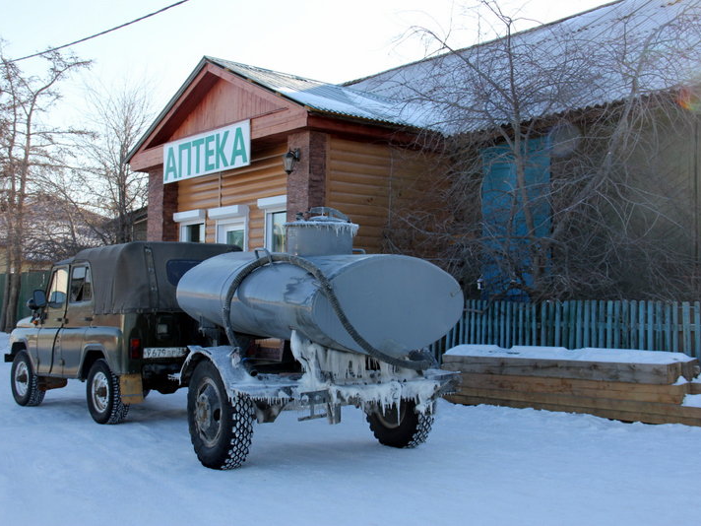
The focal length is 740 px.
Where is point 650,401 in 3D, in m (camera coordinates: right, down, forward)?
(3.32, 1.53, 8.19)

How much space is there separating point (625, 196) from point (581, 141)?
1.21m

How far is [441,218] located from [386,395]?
7576 millimetres

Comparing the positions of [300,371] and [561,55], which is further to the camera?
[561,55]

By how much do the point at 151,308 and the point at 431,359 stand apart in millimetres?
3430

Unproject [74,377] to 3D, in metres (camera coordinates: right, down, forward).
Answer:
(-3.45, 1.43, 9.25)

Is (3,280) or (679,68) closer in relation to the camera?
(679,68)

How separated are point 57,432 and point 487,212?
23.2 ft

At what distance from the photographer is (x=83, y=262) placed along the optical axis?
9.60m

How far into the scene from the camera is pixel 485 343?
11.1 metres

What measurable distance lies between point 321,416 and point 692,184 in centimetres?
881

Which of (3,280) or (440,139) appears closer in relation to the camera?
(440,139)

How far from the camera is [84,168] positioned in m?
23.4

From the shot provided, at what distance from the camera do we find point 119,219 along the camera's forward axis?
77.4 ft

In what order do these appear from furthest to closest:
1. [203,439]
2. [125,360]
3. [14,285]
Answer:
[14,285]
[125,360]
[203,439]

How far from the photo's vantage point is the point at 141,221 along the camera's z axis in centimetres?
2463

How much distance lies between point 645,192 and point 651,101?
127 centimetres

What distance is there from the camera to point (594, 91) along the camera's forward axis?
10.9 metres

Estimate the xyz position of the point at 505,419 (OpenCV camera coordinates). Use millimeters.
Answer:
(1838, 1849, 8761)

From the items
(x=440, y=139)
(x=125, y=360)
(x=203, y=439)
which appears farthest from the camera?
(x=440, y=139)

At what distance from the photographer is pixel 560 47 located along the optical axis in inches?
459

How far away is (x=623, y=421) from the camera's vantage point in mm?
8390

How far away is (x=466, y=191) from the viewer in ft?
40.0
